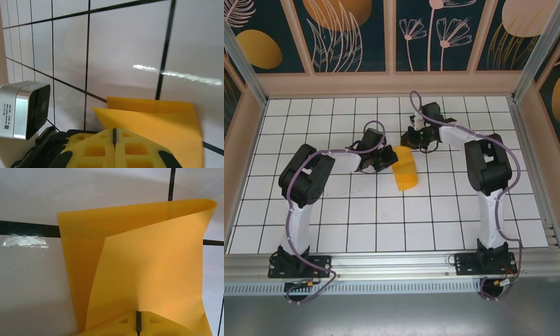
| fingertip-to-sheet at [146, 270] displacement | 0.00m right; 0.02m up; 0.01m forward |
